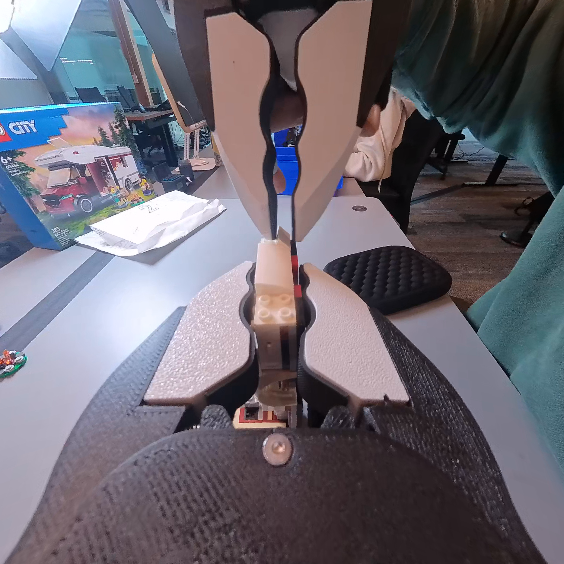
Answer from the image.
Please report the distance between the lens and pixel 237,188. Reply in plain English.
In this image, the depth of pixel 237,188 is roughly 11.9 cm.
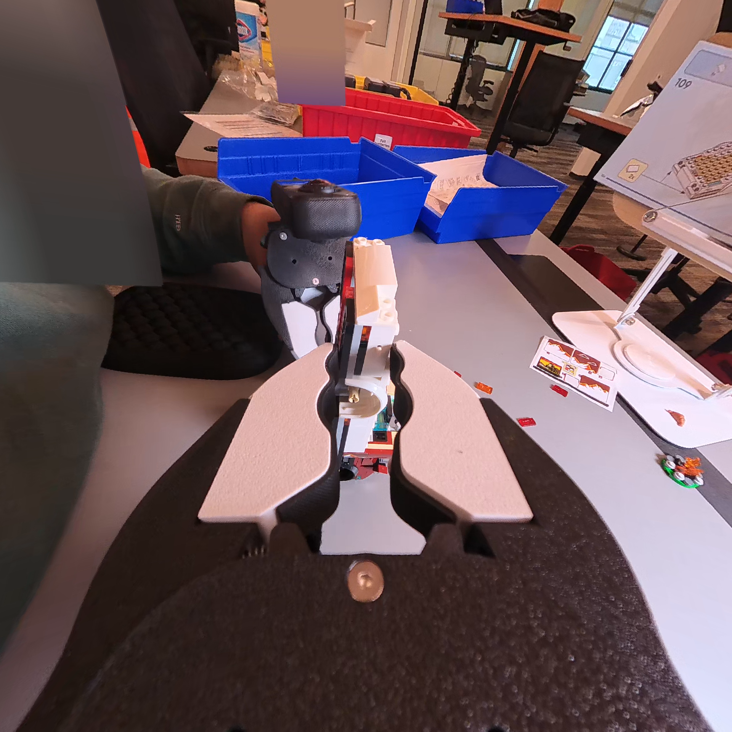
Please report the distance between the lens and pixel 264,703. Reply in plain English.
In this image, the depth of pixel 264,703 is roughly 3.8 cm.
